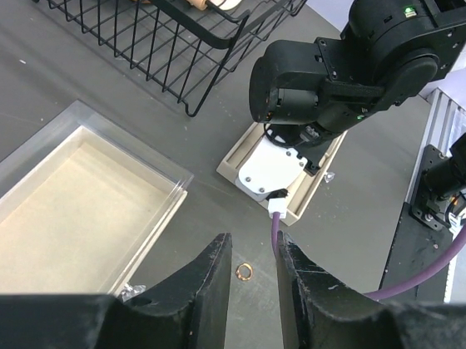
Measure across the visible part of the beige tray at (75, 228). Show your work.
Real size ≈ 13.3 cm
Edges: (9, 190), (131, 274)
Size in pixels = sqrt((131 - 9)^2 + (274 - 190)^2) = 148 px
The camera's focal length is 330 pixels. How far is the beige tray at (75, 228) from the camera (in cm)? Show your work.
Depth = focal length * real size / size in pixels = 330 * 13.3 / 148 = 29.7 cm
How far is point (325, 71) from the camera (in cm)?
26.1
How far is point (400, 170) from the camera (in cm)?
62.1
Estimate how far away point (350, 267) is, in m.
0.486
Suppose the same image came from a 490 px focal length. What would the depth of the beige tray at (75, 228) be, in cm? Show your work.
Depth = focal length * real size / size in pixels = 490 * 13.3 / 148 = 44.0 cm
